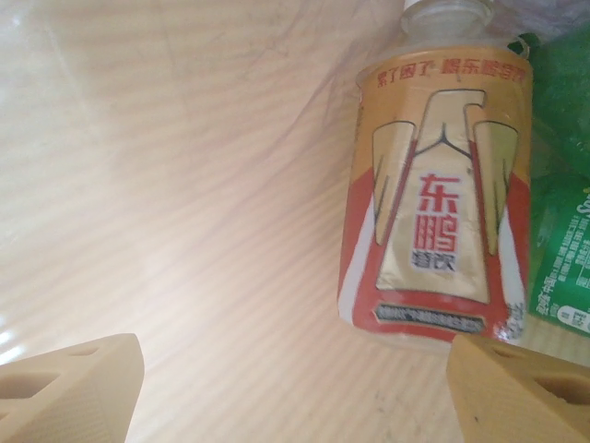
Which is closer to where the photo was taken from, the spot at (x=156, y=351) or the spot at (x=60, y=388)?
spot at (x=60, y=388)
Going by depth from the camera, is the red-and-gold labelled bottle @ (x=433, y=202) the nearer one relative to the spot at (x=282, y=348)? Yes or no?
yes
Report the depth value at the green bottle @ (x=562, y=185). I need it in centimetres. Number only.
13.2
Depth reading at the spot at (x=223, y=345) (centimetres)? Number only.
12.9
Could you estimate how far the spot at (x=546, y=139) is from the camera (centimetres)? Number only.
12.3
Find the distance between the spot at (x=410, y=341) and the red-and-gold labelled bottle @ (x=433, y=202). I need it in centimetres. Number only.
4.3
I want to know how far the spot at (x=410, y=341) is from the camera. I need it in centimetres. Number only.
11.2
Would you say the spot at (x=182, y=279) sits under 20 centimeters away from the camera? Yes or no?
yes
